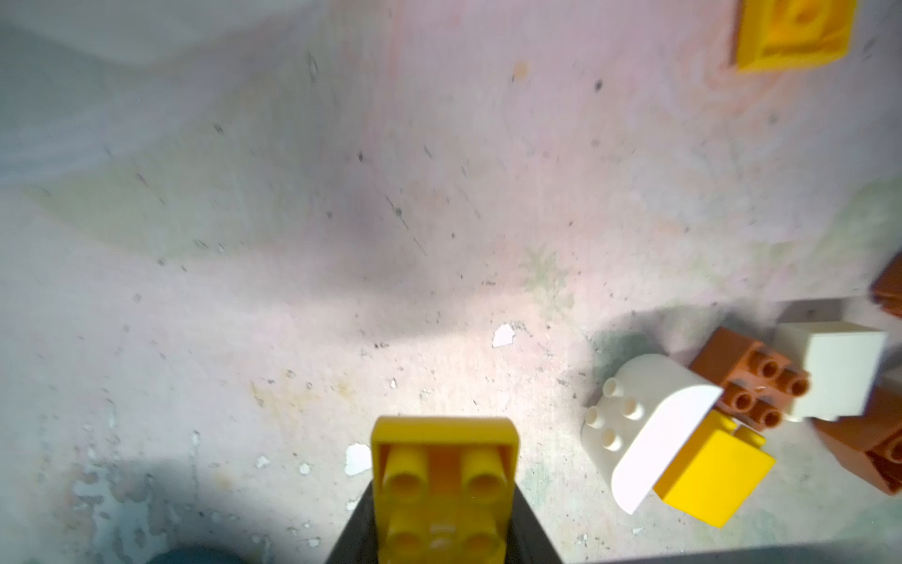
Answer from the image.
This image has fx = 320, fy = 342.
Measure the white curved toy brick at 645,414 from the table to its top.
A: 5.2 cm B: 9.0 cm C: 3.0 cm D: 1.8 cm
C: 3.0 cm
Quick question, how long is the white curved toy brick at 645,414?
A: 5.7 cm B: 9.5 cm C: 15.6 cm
A: 5.7 cm
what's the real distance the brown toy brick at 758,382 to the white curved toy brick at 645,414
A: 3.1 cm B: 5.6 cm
B: 5.6 cm
